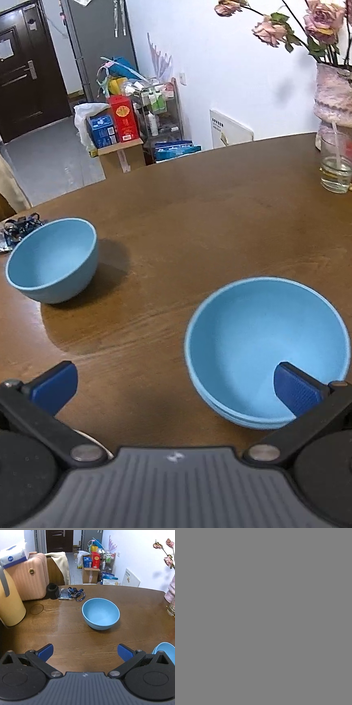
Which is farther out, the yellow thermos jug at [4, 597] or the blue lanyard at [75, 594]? It would be the blue lanyard.
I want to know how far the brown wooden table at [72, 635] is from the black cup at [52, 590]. The distance is about 24.8 cm.
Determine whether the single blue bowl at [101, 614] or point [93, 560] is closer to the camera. The single blue bowl at [101, 614], I think.
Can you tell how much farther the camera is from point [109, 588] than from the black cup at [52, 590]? Approximately 15.2 cm.
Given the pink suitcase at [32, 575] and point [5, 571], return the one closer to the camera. It looks like point [5, 571] is nearer.
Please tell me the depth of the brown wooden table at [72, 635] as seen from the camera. Close to 38.3 cm.
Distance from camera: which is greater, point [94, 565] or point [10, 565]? Point [94, 565], by depth.
